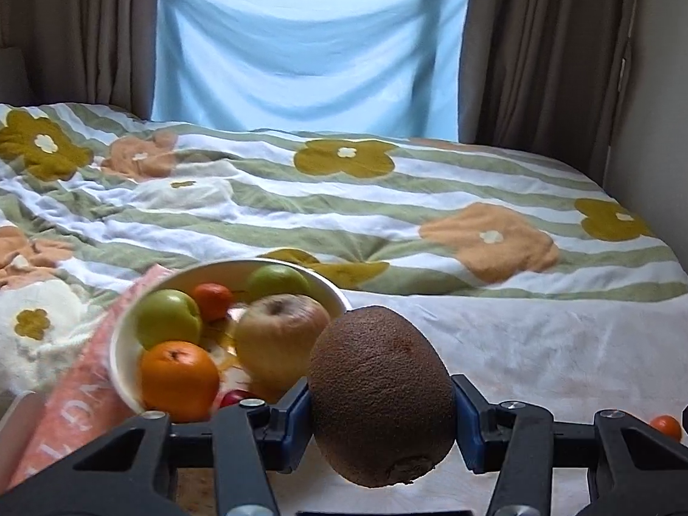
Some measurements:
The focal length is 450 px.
Operator: Find the true width of the brown kiwi. In centimeters, please. Digits only.
Robot: 4.3
Operator: Checking: how far is the yellowish apple from my camera right now in centimeters? Digits only.
Robot: 30.0
Operator: What depth does the camera see the brown kiwi at in centimeters? Digits only.
Robot: 12.4
